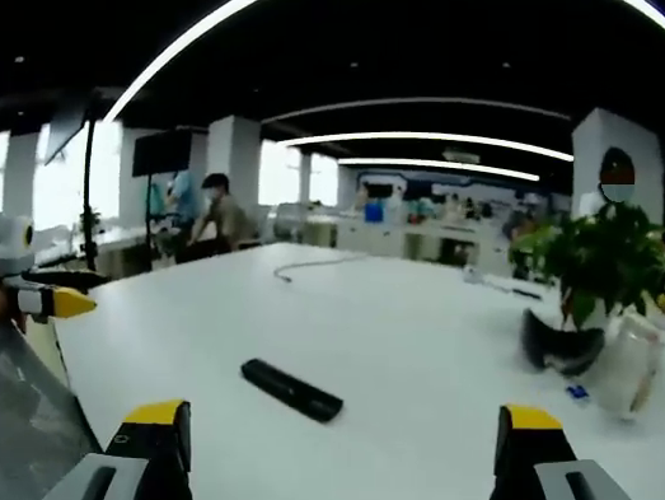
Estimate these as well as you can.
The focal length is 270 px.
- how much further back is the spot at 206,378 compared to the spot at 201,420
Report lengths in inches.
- It's 3.1 in farther away.
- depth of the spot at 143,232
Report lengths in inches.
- Approximately 78.5 in.
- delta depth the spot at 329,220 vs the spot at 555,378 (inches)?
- That's about 119.7 in.
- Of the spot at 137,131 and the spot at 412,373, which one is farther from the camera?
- I think the spot at 137,131.
